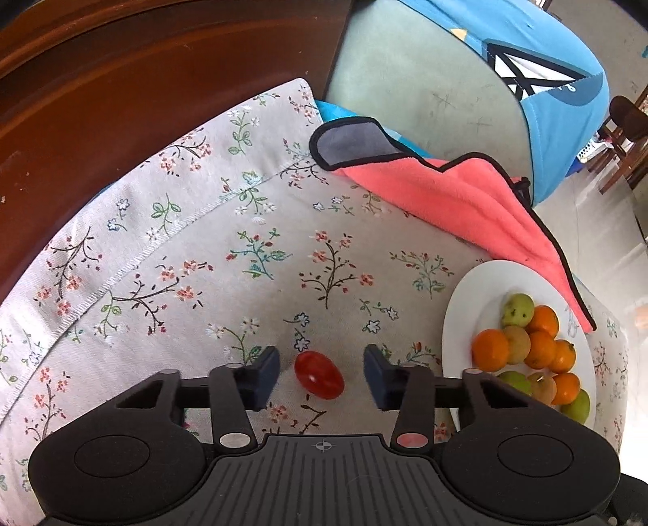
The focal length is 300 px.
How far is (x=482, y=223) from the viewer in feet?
0.823

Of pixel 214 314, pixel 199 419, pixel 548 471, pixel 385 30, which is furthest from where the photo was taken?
pixel 385 30

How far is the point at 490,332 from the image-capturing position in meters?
0.180

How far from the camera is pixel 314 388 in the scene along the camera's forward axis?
15.4 centimetres

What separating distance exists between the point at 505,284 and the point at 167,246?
271 millimetres

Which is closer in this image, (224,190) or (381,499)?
(381,499)

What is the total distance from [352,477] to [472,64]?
0.355 m

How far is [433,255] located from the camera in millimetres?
241

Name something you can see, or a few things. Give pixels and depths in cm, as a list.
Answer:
- red cherry tomato [319, 375]: 15.4 cm

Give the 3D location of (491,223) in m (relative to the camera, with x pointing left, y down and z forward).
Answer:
(-0.157, -0.054, 0.251)

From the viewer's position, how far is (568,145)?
0.732 feet

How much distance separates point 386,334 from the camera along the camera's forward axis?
19.1 cm

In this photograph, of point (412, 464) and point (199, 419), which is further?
point (199, 419)

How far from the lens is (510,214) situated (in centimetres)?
25.0

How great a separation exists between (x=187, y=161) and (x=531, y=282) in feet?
1.027

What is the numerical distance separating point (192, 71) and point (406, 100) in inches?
9.87

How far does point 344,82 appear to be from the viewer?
1.100 ft

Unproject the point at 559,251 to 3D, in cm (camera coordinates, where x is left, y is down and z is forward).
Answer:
(-25.1, -3.1, 25.0)
